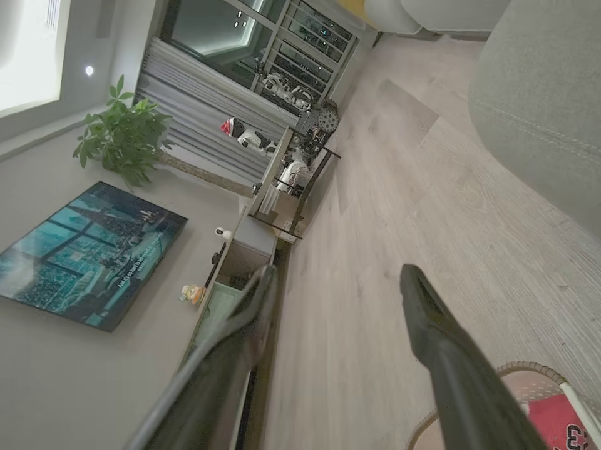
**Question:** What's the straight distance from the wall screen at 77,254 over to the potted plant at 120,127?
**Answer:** 1.30 metres

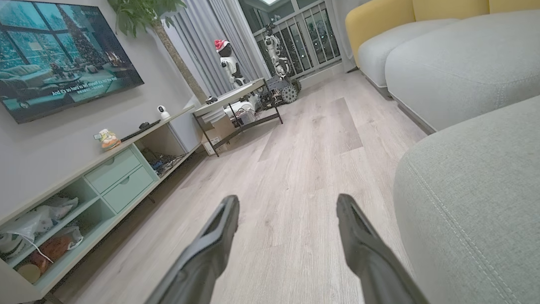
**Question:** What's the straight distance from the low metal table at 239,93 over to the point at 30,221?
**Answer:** 1.58 metres

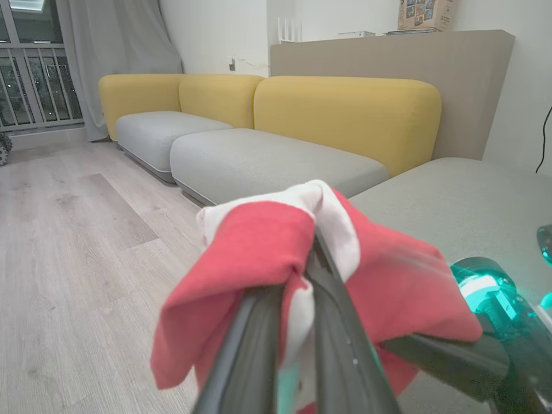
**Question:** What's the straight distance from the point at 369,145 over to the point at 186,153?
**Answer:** 0.95 metres

